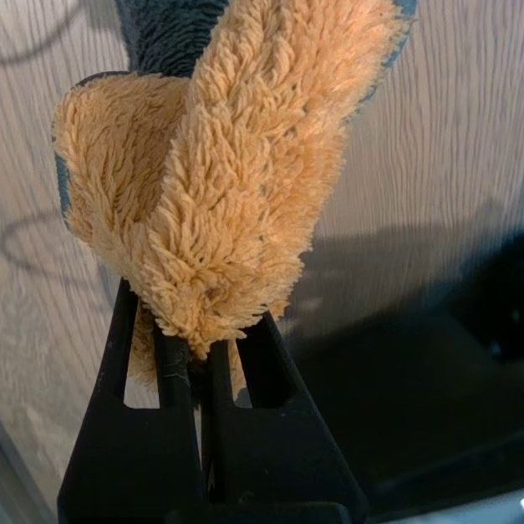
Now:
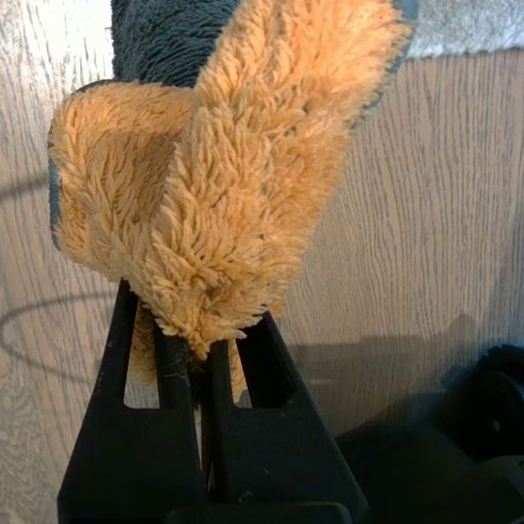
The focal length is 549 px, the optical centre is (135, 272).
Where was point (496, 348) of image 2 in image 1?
[523, 232]
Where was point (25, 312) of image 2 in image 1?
[21, 223]
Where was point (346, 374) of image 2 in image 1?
[360, 265]
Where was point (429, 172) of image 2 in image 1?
[470, 40]
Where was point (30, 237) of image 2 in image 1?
[16, 141]
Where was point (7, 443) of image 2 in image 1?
[17, 347]
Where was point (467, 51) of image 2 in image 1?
out of view
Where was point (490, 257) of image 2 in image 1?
out of view
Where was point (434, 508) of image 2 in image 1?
[448, 408]
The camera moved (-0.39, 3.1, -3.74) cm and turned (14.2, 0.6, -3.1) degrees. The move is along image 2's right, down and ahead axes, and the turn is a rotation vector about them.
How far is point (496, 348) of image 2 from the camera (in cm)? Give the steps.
Match in image 1: (523, 232)
Lens distortion: too large to triangulate
Estimated depth: about 51.4 cm
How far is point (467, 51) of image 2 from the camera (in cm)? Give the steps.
Match in image 1: out of view, so can't triangulate
Estimated depth: about 41.0 cm
